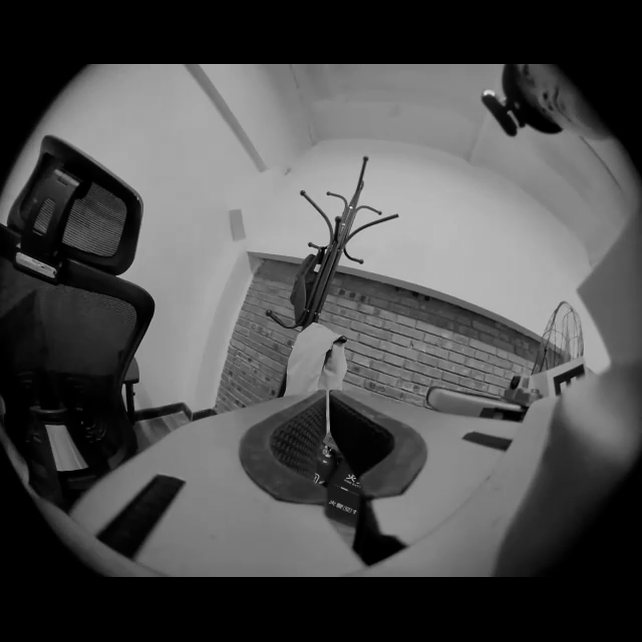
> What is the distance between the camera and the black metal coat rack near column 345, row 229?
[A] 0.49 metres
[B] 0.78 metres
A
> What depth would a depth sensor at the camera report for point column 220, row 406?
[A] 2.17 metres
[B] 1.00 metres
B
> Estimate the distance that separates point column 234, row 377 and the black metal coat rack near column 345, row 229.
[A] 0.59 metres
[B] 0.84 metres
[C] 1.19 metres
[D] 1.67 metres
C
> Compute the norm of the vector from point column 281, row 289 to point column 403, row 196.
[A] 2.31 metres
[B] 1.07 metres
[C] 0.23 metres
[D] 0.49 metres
B
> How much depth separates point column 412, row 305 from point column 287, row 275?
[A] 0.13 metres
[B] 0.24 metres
B
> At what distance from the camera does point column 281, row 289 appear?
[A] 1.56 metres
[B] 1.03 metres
B
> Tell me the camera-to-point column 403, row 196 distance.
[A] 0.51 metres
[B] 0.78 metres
B
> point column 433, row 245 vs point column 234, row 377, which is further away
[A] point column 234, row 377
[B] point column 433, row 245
A
